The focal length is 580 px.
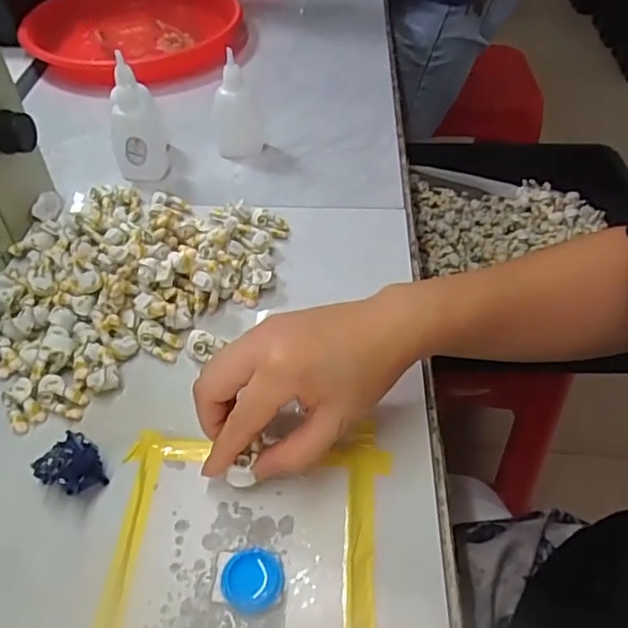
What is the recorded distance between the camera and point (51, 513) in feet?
1.033

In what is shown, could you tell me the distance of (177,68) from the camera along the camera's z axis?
639mm

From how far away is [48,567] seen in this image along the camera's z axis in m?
0.296

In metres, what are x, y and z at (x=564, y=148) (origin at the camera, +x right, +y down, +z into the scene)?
(0.353, -0.232, 0.809)

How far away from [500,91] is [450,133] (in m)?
0.126

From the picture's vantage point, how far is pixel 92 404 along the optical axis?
36.0 centimetres

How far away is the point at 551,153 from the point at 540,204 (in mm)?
72

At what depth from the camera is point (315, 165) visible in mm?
538

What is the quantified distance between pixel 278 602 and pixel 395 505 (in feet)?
0.265

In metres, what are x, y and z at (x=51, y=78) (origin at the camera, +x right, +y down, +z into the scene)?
(-0.299, -0.268, 0.656)

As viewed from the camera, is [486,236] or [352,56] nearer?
[352,56]

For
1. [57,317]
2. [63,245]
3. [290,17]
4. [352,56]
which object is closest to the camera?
[57,317]

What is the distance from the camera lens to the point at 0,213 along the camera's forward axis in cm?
43.4

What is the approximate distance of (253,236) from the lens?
1.488 ft

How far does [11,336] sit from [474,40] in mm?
808

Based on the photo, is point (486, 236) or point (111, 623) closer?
point (111, 623)

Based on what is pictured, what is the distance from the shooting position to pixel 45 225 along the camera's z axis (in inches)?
17.82

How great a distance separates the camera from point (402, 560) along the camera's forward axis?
297mm

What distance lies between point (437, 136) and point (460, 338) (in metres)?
0.985

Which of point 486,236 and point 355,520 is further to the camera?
point 486,236

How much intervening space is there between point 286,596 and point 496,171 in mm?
714

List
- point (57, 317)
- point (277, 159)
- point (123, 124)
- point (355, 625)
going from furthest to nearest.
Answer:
1. point (277, 159)
2. point (123, 124)
3. point (57, 317)
4. point (355, 625)

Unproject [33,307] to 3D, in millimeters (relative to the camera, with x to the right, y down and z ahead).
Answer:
(-192, -4, 394)
